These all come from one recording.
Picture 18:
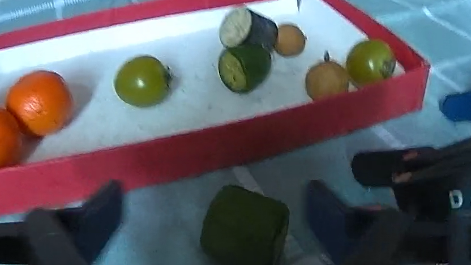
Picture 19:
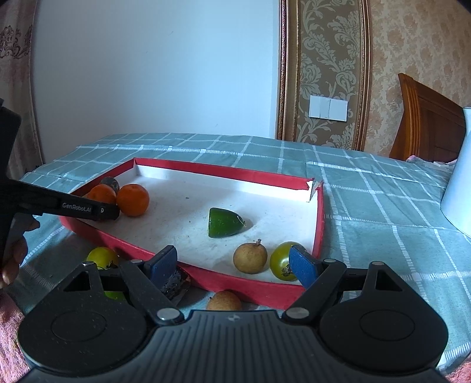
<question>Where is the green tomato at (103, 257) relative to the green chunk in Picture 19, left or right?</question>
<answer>Left.</answer>
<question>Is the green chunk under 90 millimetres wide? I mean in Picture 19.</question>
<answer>Yes.</answer>
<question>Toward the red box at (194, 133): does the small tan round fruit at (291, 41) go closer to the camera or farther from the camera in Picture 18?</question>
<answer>Closer.</answer>
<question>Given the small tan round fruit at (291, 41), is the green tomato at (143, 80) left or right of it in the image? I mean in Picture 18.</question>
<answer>Left.</answer>
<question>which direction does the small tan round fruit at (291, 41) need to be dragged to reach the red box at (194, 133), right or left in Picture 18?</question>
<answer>Left.</answer>
